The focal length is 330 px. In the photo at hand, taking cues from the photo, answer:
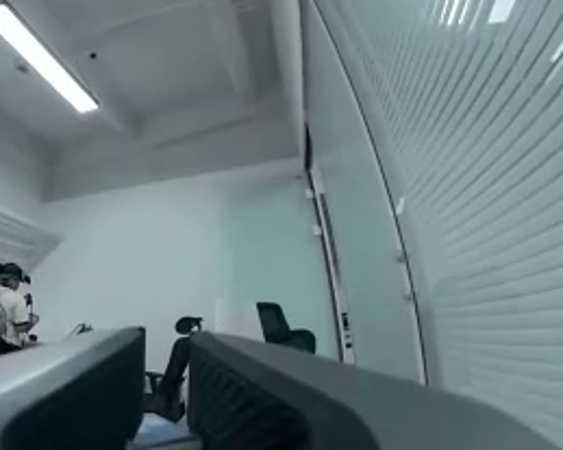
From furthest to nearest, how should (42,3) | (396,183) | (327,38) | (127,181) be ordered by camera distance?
1. (127,181)
2. (42,3)
3. (327,38)
4. (396,183)

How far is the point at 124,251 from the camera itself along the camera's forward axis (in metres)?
3.019

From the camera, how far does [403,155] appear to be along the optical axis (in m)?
0.821

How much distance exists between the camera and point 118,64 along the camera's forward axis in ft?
8.631

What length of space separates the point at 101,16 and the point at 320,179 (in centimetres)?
234.7

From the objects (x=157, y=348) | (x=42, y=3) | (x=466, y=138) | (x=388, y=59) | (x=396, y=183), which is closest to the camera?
(x=466, y=138)

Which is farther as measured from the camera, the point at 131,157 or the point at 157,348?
the point at 131,157

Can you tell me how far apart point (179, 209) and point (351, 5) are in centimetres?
259.7

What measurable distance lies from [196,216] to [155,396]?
1628 millimetres

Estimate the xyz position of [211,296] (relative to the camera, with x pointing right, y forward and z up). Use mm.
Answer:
(-583, 2851, -639)

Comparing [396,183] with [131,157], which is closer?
[396,183]

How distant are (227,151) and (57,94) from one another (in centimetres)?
192.2

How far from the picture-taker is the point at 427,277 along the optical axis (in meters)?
0.801

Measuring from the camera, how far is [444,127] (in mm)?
612

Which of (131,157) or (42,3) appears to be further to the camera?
(131,157)

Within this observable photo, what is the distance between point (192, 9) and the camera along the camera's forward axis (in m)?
2.354

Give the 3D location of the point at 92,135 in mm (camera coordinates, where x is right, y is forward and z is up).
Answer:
(-2287, 3464, 1088)

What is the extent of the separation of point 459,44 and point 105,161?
3.728m

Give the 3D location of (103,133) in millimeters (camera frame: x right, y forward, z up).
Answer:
(-2132, 3476, 1108)

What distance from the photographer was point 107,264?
9.809 feet

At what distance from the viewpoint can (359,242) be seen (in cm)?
137.0

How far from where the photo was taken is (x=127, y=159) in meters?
3.350

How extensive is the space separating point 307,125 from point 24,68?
87.56 inches
